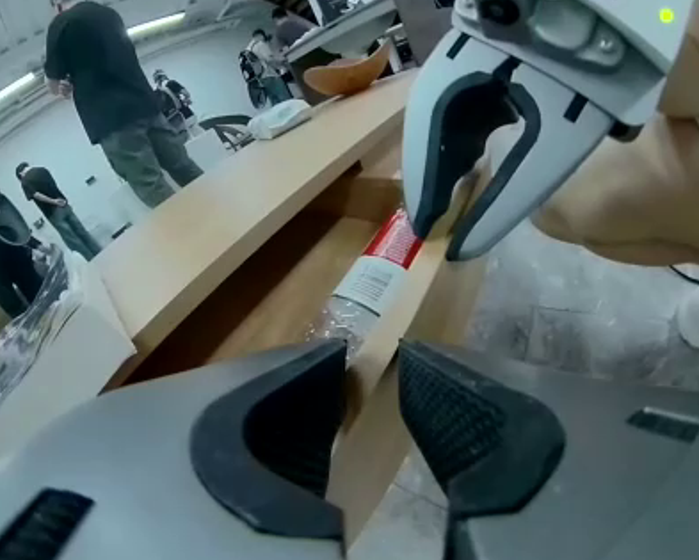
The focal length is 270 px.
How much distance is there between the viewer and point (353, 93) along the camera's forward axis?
562 millimetres

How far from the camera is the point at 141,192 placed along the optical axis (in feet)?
3.55

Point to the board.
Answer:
(365, 479)

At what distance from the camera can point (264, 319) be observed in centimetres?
25.9

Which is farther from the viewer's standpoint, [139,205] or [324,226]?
[139,205]

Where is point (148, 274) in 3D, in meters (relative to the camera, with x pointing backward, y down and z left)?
(-0.214, 0.003, 0.178)

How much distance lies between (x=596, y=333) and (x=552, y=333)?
3.43 inches

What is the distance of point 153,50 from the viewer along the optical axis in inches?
113.77

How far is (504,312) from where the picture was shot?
53.8cm

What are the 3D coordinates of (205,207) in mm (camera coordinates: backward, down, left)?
(-296, -81, 175)

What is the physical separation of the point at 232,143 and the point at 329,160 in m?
2.28

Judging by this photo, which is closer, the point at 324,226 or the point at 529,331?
the point at 324,226

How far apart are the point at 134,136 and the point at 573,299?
1703 millimetres

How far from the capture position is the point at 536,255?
57.9cm

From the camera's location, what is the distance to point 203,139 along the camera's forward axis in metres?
1.47

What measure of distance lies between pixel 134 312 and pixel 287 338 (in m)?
0.12

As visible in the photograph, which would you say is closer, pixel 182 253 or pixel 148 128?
pixel 182 253

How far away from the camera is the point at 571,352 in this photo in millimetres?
417
